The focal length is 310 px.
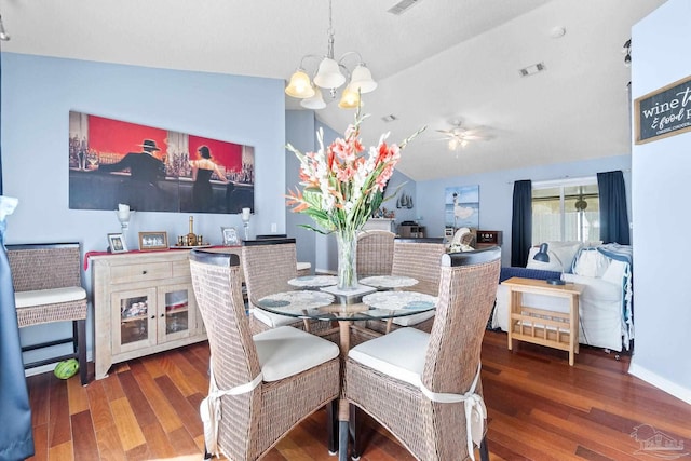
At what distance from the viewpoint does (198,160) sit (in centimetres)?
319

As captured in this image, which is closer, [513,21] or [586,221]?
[513,21]

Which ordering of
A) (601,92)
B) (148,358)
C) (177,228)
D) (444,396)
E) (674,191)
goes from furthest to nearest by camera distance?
(601,92)
(177,228)
(148,358)
(674,191)
(444,396)

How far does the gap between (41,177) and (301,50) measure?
7.88 ft

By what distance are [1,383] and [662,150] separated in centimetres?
367

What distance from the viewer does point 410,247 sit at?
227 cm

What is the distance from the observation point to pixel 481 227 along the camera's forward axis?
7.01 meters

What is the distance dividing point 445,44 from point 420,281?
2.76 meters

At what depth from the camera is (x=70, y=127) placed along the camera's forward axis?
98.0 inches

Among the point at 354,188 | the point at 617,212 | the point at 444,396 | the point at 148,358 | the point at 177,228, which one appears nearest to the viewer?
the point at 444,396

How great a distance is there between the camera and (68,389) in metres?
2.12

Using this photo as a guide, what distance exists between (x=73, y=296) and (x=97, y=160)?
1145mm

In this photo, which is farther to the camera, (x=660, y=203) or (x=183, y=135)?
(x=183, y=135)

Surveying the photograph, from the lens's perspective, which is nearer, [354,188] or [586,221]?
[354,188]

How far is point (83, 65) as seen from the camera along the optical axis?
2.54 metres

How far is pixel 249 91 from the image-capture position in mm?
3521

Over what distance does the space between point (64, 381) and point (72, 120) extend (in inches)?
77.7

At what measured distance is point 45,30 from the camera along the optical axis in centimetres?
216

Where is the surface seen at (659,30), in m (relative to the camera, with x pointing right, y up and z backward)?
(2.17, 1.38, -2.17)

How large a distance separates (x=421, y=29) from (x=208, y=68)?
2.12 meters

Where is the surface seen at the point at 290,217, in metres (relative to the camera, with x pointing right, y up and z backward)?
(-0.87, 0.21, -5.02)

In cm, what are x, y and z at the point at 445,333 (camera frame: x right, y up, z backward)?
(35, -36, -109)

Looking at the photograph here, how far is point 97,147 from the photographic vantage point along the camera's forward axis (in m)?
2.61
